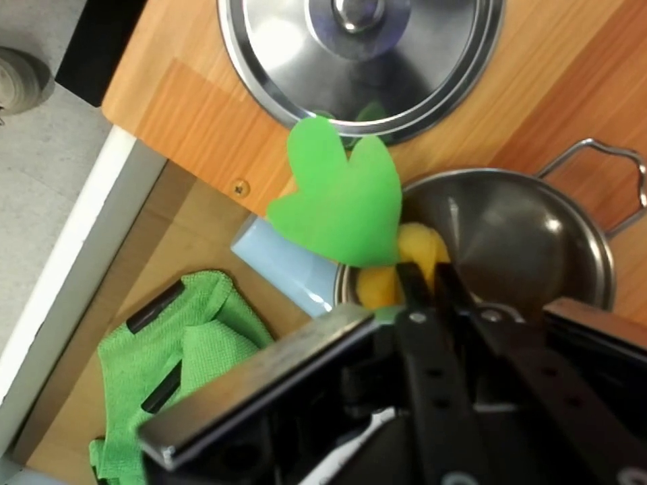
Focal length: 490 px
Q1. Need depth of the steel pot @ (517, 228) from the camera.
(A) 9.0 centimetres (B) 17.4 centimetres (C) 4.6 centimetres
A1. B

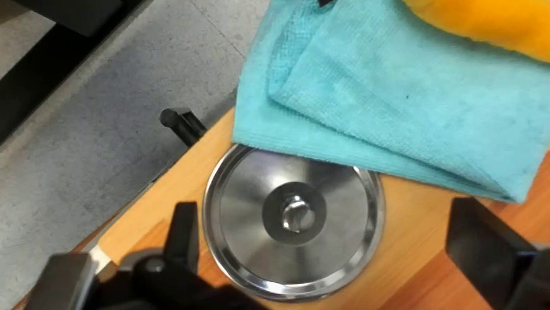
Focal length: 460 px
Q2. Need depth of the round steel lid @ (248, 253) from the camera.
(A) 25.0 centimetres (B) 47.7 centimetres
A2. A

